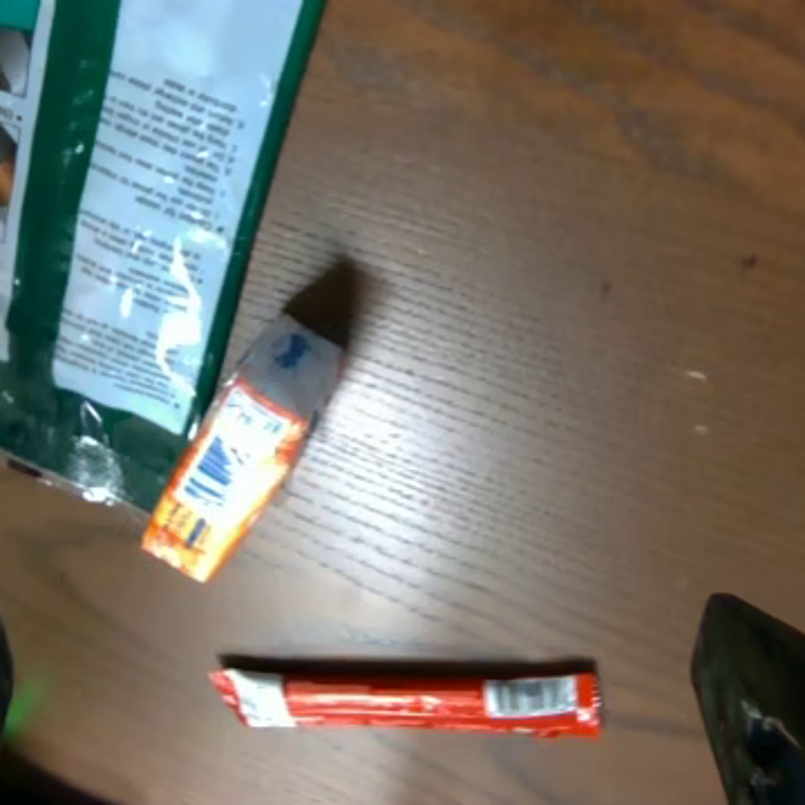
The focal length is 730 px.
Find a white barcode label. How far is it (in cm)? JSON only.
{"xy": [517, 696], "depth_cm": 27.0}
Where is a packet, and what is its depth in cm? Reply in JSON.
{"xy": [81, 121], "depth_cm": 21.8}
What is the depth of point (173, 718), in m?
0.340
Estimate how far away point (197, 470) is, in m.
0.211
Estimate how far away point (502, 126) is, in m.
0.202
